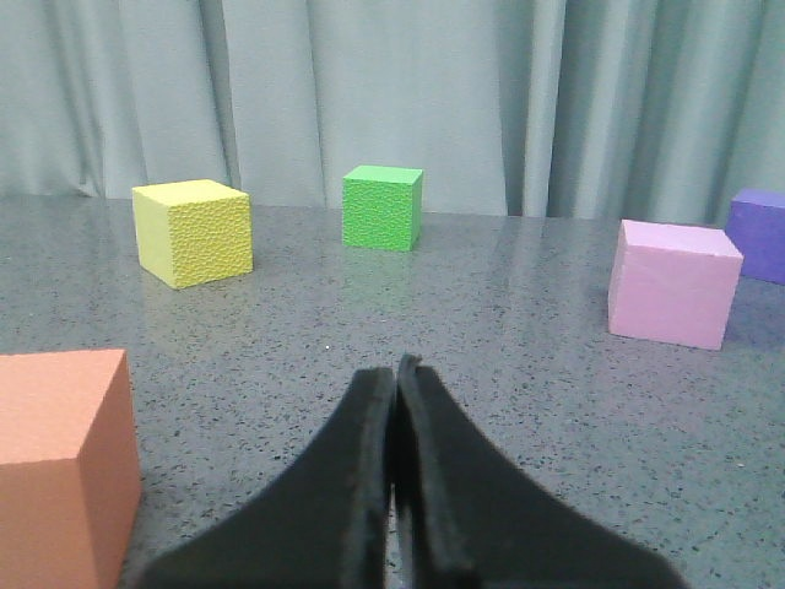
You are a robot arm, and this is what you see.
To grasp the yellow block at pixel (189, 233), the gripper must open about 85 millimetres.
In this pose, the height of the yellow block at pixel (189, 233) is 61 millimetres.
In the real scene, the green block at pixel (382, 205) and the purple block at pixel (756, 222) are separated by 296 millimetres, point to point.
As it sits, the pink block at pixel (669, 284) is 60 millimetres tall.
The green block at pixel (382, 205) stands 60 millimetres high.
